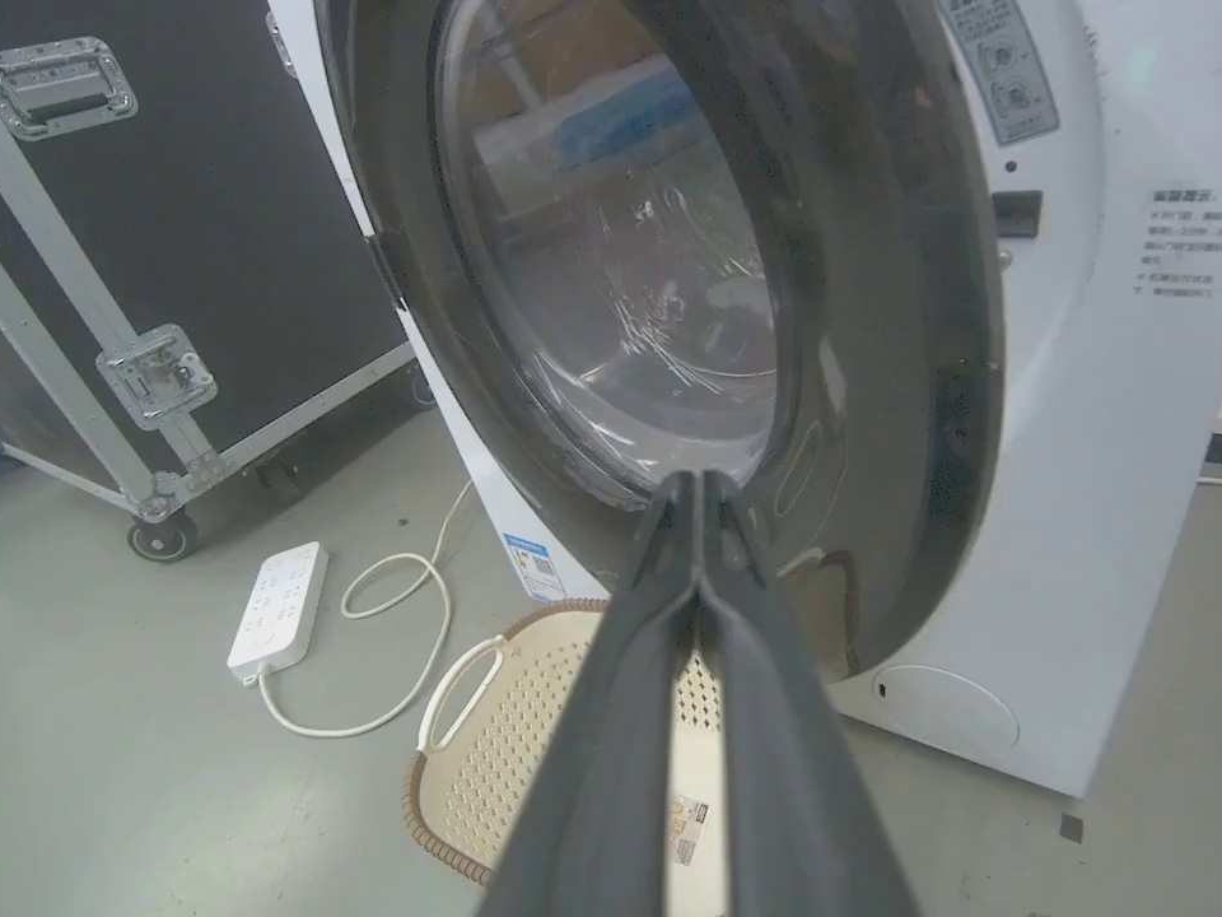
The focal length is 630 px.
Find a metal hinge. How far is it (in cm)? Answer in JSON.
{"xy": [155, 373], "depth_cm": 90.2}
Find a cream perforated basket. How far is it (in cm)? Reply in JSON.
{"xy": [472, 768], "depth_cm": 54.0}
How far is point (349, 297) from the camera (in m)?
1.152
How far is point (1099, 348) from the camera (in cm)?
29.0
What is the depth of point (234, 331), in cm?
99.2
